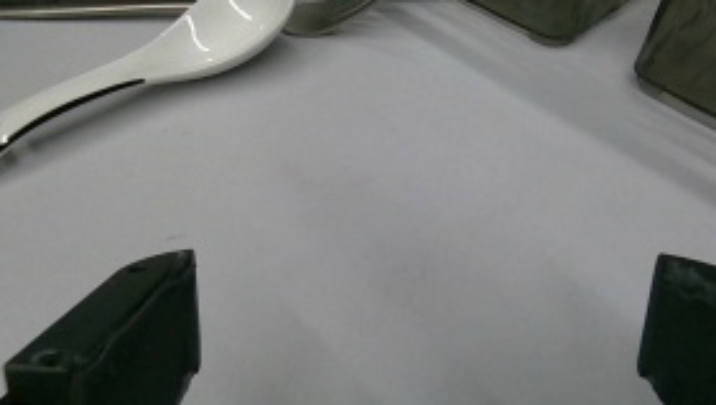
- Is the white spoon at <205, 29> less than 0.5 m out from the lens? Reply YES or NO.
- YES.
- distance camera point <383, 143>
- 0.183 m.
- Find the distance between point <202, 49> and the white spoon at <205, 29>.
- 0.010 m.
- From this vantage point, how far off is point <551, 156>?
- 0.175 m.
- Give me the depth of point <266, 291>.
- 0.147 m.
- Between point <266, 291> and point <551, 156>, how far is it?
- 0.098 m.
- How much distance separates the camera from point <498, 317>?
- 0.139 m.
